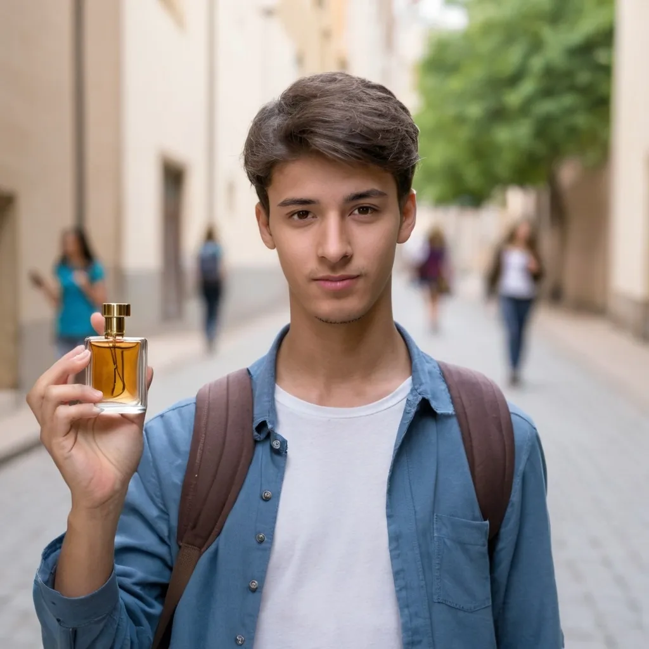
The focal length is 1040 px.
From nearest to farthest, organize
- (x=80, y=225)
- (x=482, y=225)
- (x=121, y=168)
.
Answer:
(x=80, y=225) → (x=121, y=168) → (x=482, y=225)

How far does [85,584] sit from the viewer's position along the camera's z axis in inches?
62.6

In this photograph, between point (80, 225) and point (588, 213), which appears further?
point (588, 213)

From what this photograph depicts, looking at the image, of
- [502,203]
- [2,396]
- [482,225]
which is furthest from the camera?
[482,225]

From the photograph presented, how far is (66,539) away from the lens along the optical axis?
1.59 metres

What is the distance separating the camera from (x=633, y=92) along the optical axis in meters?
20.5

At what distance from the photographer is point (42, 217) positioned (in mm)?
11844

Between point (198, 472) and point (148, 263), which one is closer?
point (198, 472)

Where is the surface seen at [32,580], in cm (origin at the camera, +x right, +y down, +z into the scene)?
(-148, 129, 525)

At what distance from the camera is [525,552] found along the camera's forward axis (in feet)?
6.03

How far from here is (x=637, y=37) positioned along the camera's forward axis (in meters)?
20.0

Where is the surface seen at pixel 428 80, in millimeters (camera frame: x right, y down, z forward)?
(2911, -6821, 29031)

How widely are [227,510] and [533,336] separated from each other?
61.1ft

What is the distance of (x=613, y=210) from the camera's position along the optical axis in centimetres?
2288

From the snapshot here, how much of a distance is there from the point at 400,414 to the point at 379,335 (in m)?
0.16

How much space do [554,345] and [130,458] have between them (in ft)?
56.1

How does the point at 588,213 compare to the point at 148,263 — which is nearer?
the point at 148,263

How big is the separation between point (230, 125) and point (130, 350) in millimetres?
24211

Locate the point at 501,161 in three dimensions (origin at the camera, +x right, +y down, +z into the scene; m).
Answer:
(4.49, -4.14, 26.38)

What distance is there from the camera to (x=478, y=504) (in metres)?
1.79

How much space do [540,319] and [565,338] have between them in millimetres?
5618

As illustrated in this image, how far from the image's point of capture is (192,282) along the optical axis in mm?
21016

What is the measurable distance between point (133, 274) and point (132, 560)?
15.5 meters
